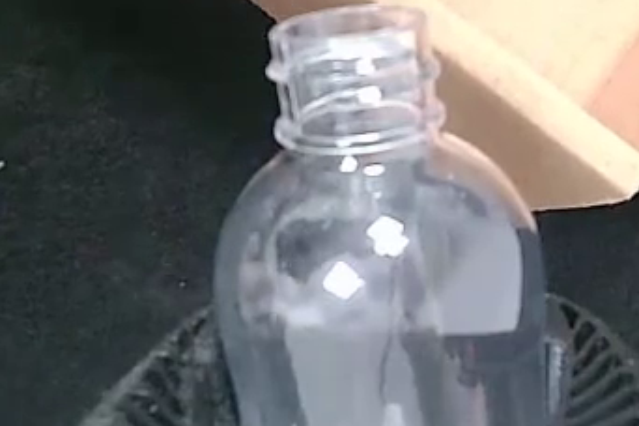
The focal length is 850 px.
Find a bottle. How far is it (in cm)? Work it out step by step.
Location: (380, 273)
Endpoints: (226, 346), (543, 340)
Apparent span = √((543 - 226)² + (346 - 340)²) = 317 px
Physical span ≈ 4.2 cm
Distance = focal length × physical span / apparent span = 850 × 4.2 / 317 = 11.3 cm
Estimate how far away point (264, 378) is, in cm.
10.8
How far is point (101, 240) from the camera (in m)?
0.176
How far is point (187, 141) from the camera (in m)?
0.180
